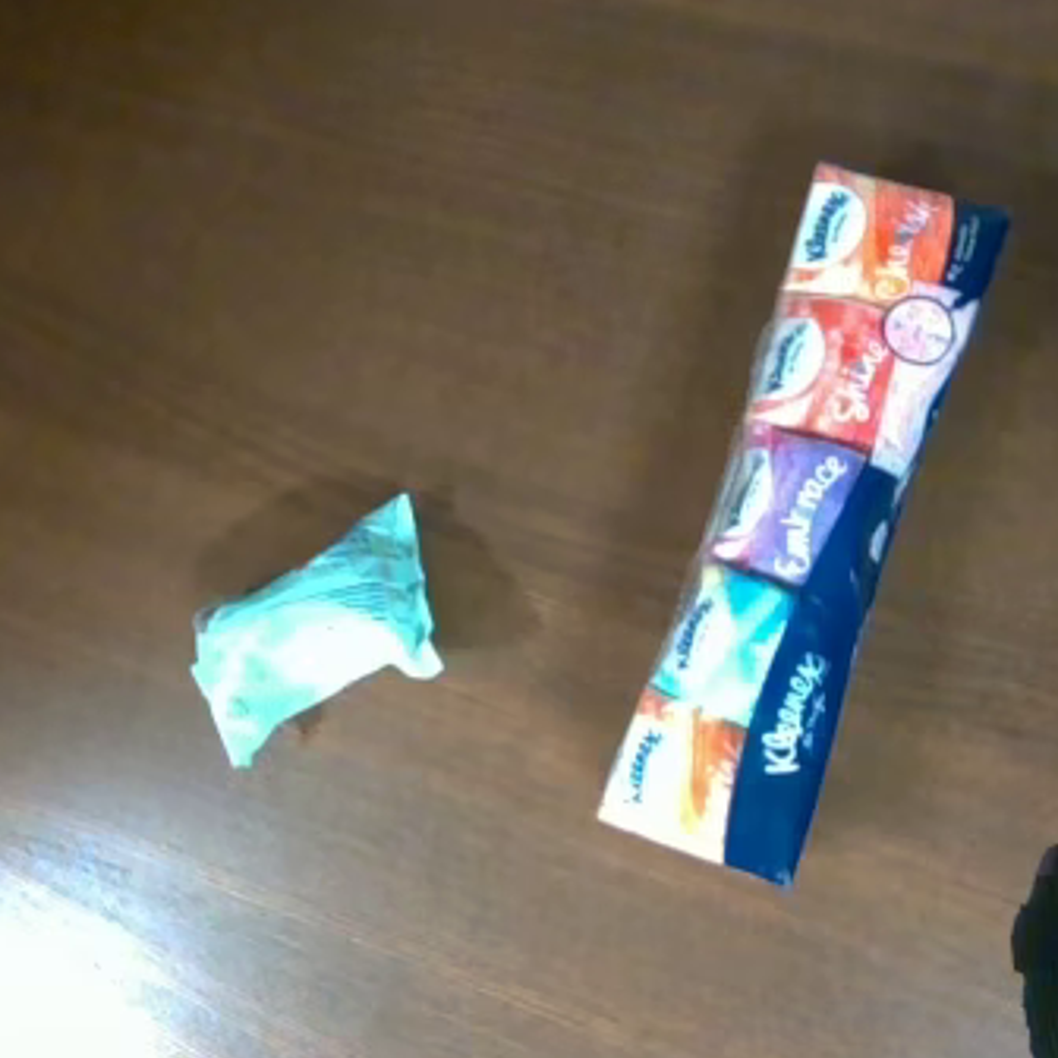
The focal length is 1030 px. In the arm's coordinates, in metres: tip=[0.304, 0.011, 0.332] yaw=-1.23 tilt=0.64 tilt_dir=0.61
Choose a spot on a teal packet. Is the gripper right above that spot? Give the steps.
Teal packet: at (329, 625)
Where the gripper would land: (675, 761)
Offset right in the picture ≈ -0.143 m
Offset up in the picture ≈ 0.052 m
Picture right, in the arm's axes = (cos(yaw), sin(yaw)) = (cos(-1.23), sin(-1.23)) = (0.334, -0.942)
Picture up, in the arm's axes = (-sin(yaw), cos(yaw)) = (0.942, 0.334)
Move = offset right · picture right + offset up · picture up = -0.143 · (0.334, -0.942) + 0.052 · (0.942, 0.334) = (0.001, 0.152) m
New position = tip + move = (0.304, 0.011) + (0.001, 0.152) = (0.305, 0.163) m
Distance to move = √(0.001² + 0.152²) = 0.152 m
Lined up (within 0.02 m)? 0.152 ≥ 0.02, so no
